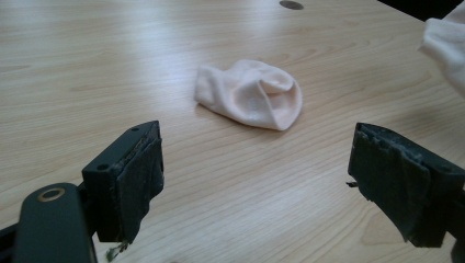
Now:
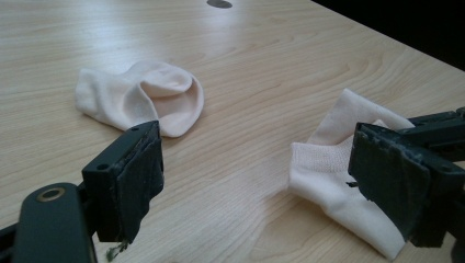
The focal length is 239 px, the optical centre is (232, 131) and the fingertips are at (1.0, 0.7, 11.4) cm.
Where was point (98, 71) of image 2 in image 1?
[213, 67]
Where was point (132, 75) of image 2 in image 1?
[236, 71]
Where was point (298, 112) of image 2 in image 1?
[386, 116]
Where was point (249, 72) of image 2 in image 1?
[333, 75]
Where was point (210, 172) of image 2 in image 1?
[314, 164]
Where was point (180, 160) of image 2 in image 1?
[287, 151]
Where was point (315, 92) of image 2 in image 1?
[399, 98]
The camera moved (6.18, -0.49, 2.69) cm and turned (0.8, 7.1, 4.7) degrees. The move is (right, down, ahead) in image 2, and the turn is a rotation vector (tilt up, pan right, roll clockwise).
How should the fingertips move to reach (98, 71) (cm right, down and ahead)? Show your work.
Match in image 1: (213, 67)
Lens distortion: small
Without the rotation = (213, 67) rotated by (-0.8, -7.1, -4.7) degrees = (178, 72)
Parallax in x = 178 - 98 = 80 px
Pixels from centre = 178 - 232 = -54 px
Depth = (focal length × move right - pixels from centre × move ahead) / parallax = (239 × 6.18 - (-54) × 2.69) / 80 = (1477.02 - (-145.26)) / 80 = 1622.28 / 80 = 20.3 cm
Right of the camera ≈ -11.6 cm
Down from the camera ≈ -5.1 cm
From the fingertips = (right, down, depth) - fingertips = (-11.6, -5.1, 20.3) - (1.0, 0.7, 11.4) = (-12.6, -5.8, 8.9) cm
Is that point where the fingertips would close? no
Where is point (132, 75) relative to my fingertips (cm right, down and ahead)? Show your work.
Match in image 1: (236, 71)
Lens distortion: small
Without the rotation = (236, 71) rotated by (-0.8, -7.1, -4.7) degrees = (202, 75)
Parallax in x = 202 - 132 = 70 px
Pixels from centre = 202 - 232 = -30 px
Depth = (focal length × move right - pixels from centre × move ahead) / parallax = (239 × 6.18 - (-30) × 2.69) / 70 = (1477.02 - (-80.7)) / 70 = 1557.72 / 70 = 22.3 cm
Right of the camera = (x - centre x) × depth / focal length = (132 - 232) × 22.3 / 239 = -9.3 cm
Down from the camera = (y - centre y) × depth / focal length = (75 - 131) × 22.3 / 239 = -5.2 cm
From the fingertips = (right, down, depth) - fingertips = (-9.3, -5.2, 22.3) - (1.0, 0.7, 11.4) = (-10.3, -5.9, 10.9) cm
Is that point where the fingertips would close? no
